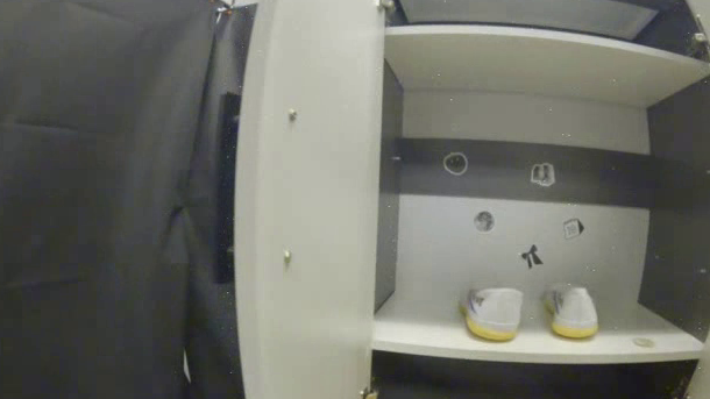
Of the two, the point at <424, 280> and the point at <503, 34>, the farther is the point at <424, 280>.
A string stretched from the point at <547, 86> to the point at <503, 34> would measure 227mm.
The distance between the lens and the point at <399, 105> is 707mm.
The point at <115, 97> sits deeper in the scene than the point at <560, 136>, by 197mm.
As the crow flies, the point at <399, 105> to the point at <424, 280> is 405mm.
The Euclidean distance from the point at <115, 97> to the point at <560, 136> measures 1104mm.
